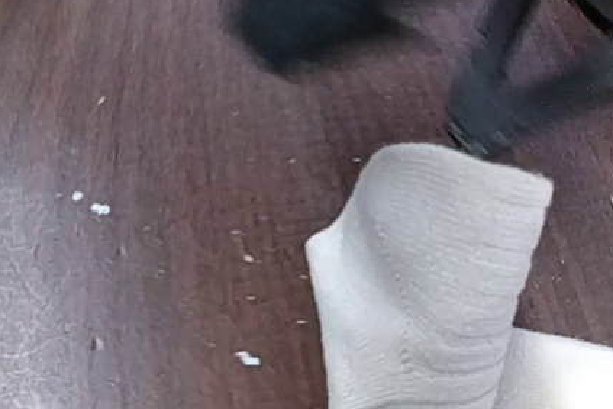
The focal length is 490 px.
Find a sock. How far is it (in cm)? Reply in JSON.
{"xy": [422, 263], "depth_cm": 8.4}
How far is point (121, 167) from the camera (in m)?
0.114
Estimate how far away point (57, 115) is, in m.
0.115
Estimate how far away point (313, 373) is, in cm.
10.8
